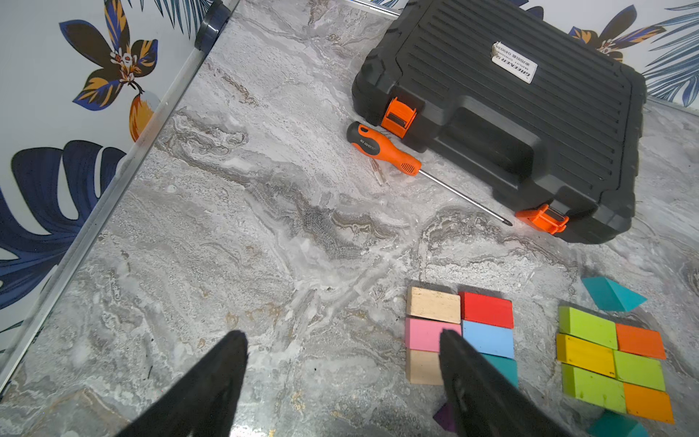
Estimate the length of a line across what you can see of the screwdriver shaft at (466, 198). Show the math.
True size: about 14.7 cm
Opposite edges: (419, 170), (512, 225)
Size in the image = sqrt((512 - 419)^2 + (225 - 170)^2) = 108 px
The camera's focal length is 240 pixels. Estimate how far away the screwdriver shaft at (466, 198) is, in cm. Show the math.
Depth = focal length * true size / size in the image = 240 * 14.7 / 108 = 32.7 cm
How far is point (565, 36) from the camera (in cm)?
36.7
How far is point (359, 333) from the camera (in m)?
0.276
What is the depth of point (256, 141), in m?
0.338
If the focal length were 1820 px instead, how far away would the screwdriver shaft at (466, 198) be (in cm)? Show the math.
Depth = focal length * true size / size in the image = 1820 * 14.7 / 108 = 247.7 cm
